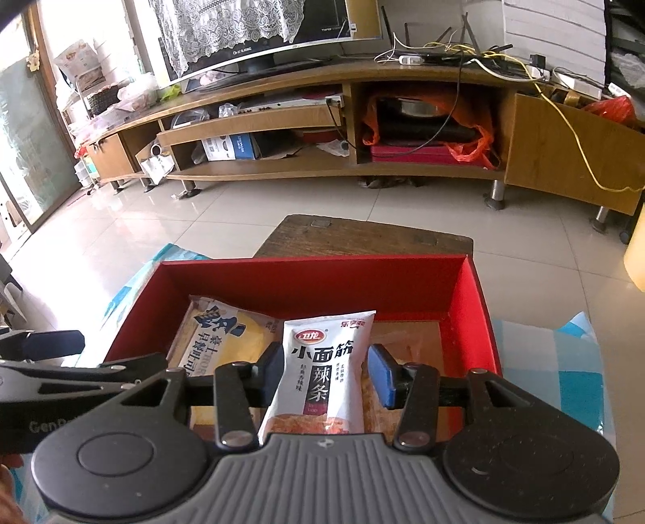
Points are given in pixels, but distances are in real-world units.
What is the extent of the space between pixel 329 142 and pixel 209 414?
894 millimetres

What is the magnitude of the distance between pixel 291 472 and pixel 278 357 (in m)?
0.080

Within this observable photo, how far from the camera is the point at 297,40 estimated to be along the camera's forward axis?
68.9cm

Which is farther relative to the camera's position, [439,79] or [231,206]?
[231,206]

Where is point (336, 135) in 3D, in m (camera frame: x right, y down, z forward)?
(0.033, -0.466, 0.887)

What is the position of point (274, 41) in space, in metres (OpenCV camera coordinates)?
(-0.158, -0.740, 0.703)

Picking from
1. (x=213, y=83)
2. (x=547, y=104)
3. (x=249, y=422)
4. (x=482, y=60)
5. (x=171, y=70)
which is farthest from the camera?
(x=213, y=83)

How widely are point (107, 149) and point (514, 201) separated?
1.740 meters

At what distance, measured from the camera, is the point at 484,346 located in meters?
0.164

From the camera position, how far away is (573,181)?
0.513 meters

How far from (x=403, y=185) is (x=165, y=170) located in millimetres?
901

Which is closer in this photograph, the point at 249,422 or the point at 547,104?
the point at 249,422

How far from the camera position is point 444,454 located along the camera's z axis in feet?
0.163

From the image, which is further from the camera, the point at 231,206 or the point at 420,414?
the point at 231,206

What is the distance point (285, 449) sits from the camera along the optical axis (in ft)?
0.175

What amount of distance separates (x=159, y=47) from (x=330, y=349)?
4.211ft

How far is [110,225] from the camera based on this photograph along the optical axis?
44.78 inches

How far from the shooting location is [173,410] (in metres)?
0.062

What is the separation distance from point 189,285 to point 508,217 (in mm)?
806

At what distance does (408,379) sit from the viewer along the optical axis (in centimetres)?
9.6

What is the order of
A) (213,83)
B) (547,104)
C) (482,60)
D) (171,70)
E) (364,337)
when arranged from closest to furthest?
(364,337) < (547,104) < (482,60) < (171,70) < (213,83)

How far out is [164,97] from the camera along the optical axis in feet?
3.689

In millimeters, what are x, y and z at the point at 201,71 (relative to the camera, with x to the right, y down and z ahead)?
(-452, -763, 833)
